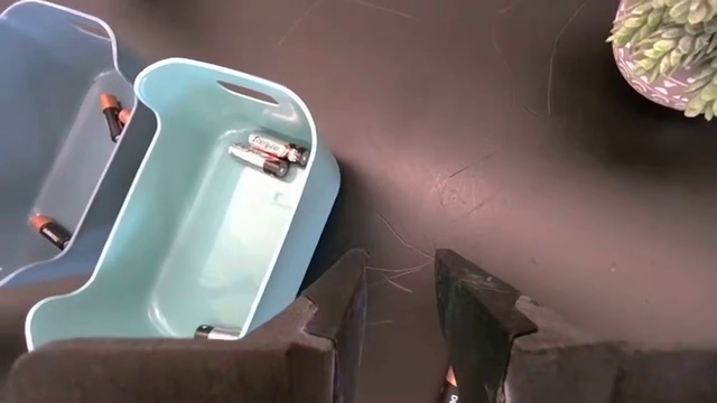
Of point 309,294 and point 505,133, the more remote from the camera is point 505,133.
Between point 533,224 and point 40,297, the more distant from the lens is point 40,297.
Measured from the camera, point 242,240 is 0.281m away.
